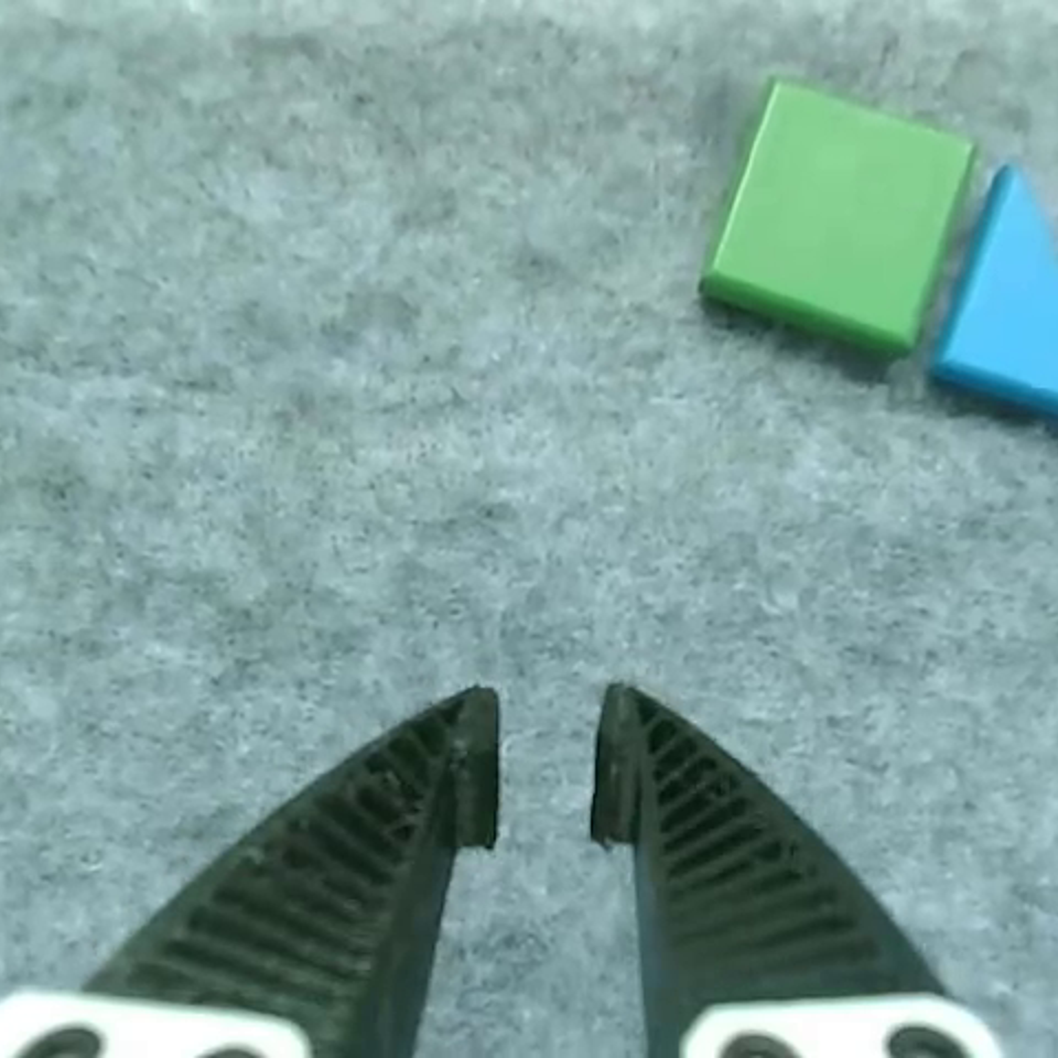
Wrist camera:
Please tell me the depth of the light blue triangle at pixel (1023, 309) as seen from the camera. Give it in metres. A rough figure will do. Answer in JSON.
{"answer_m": 0.16}
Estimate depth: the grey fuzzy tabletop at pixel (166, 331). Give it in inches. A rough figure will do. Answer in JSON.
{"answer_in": 7}
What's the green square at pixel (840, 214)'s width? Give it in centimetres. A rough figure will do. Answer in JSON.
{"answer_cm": 3}
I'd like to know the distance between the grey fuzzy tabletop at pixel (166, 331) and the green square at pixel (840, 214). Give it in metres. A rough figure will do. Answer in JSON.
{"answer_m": 0.11}
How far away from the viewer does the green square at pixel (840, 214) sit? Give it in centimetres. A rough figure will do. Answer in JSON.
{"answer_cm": 16}
